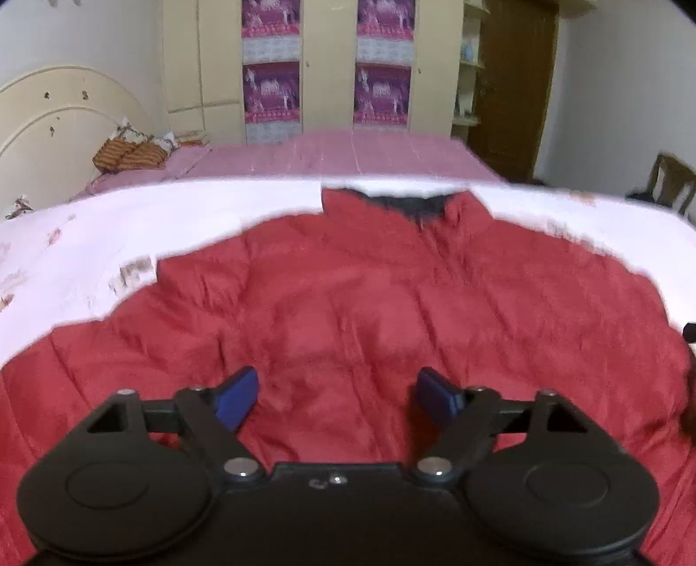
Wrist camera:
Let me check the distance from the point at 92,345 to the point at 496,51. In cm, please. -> 297.5 cm
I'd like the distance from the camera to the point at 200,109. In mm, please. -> 1837 mm
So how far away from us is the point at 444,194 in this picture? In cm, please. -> 34.9 cm
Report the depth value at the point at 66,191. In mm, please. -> 935 mm
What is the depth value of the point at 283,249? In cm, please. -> 24.2 cm
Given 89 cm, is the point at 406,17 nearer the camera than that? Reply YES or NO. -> NO
